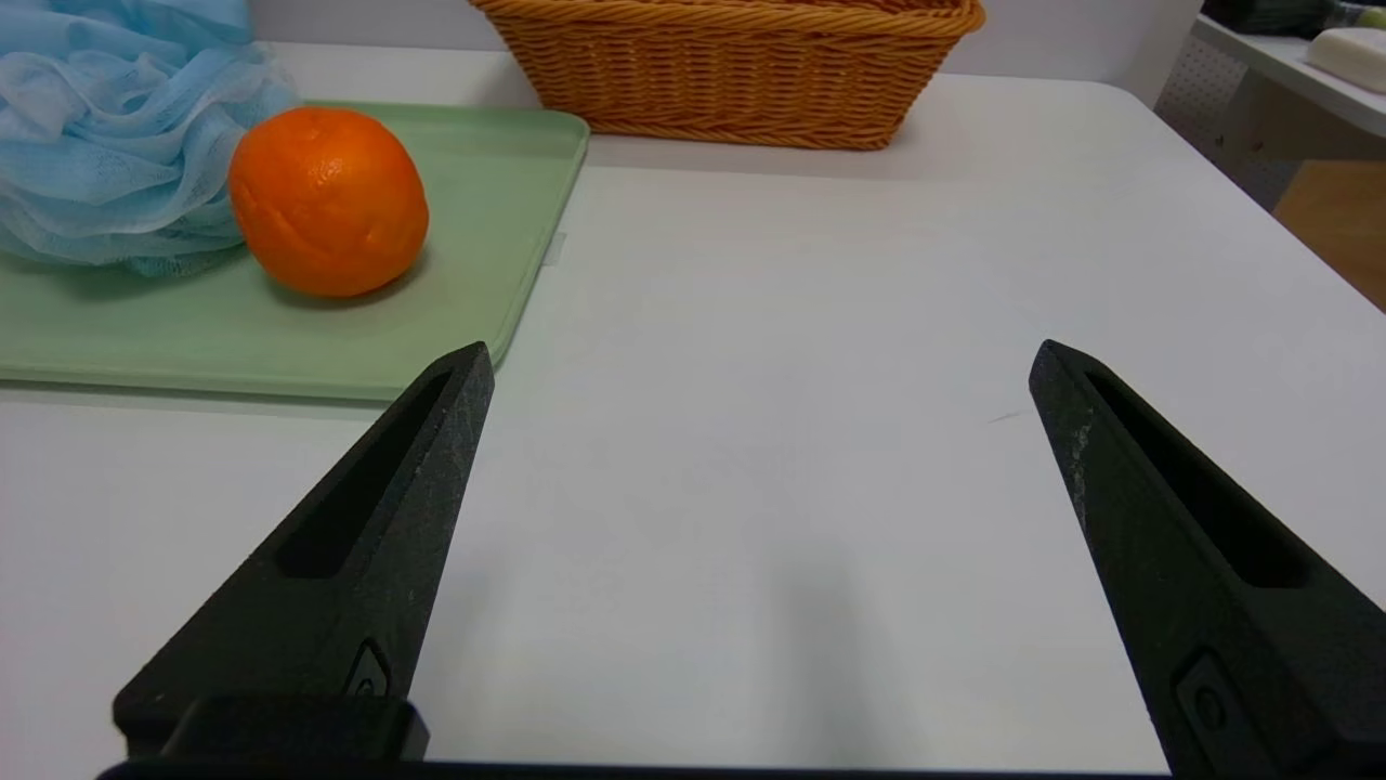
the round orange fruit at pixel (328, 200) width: 0.07 m
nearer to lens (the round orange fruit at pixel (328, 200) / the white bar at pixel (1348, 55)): The round orange fruit
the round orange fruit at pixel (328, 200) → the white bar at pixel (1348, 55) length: 0.78 m
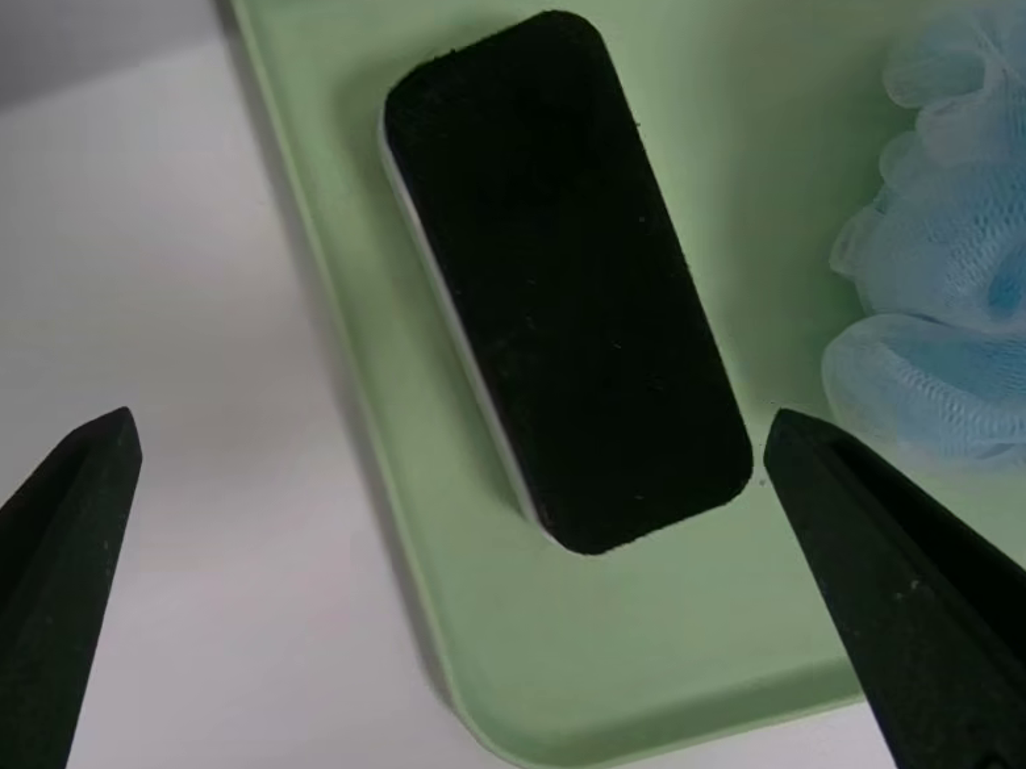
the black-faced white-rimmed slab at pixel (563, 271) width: 0.06 m
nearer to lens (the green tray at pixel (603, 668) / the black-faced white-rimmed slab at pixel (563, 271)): The black-faced white-rimmed slab
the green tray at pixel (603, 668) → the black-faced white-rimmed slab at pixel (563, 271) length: 0.12 m
